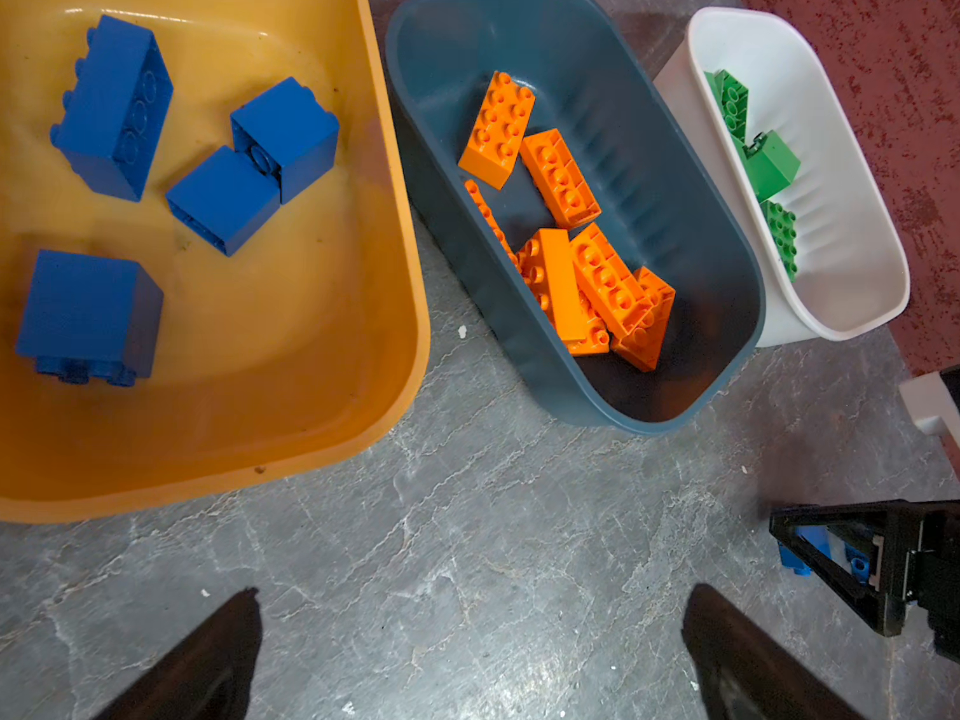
the orange brick seen at x=488, y=158 distance along gripper axis (cm) = 22.9
fingertips to the yellow tub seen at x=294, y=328 (cm) = 16.9
the orange brick seen at x=488, y=158 left-right offset from the gripper axis (cm) = right 1.3
